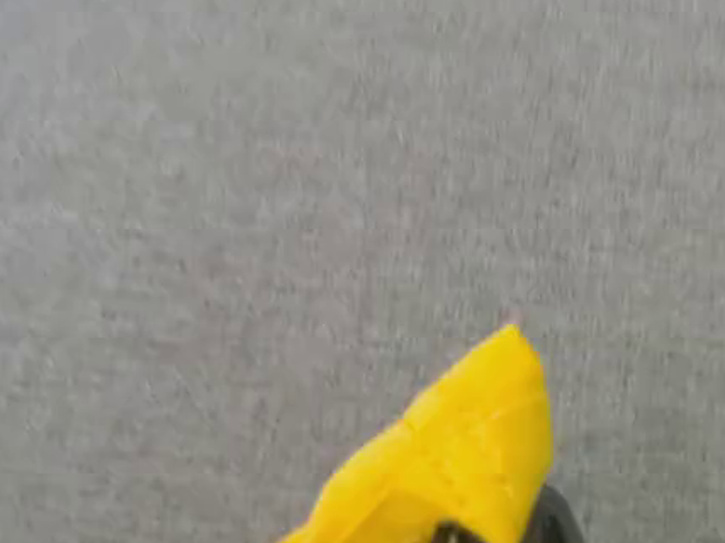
Could you check which is nearer to the camera, pixel (233, 392) or pixel (557, 53)?

pixel (233, 392)

Between pixel (719, 521) and pixel (43, 319), what's closest to the camera?

pixel (719, 521)

How far is pixel (138, 457) from where the picture was taken? [cm] Number only.

15.2

distance from camera to pixel (281, 182)? [cm] Number only.

17.8

Work out how far pixel (185, 270) is from the camera's viewpoint. [cm] Number only.

17.0

